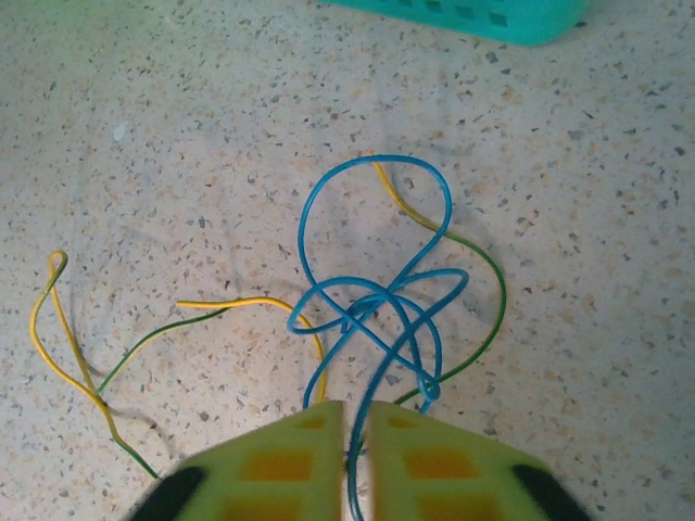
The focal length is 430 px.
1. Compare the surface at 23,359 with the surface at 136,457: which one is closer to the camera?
The surface at 136,457.
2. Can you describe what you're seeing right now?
I see a tangled blue wire and yellow-and-green wire lying on a pale speckled surface, with yellow gripper fingers at the bottom and part of a teal object with holes at the top.
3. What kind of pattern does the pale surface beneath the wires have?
Speckled, with small dark and brownish flecks
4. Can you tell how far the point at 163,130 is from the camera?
Approximately 7.5 inches.
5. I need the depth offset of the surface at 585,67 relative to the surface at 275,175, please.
Approximately -1.2 inches.
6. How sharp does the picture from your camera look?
Slightly soft and grainy
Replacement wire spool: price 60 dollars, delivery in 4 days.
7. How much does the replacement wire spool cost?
The replacement wire spool costs 60 dollars.
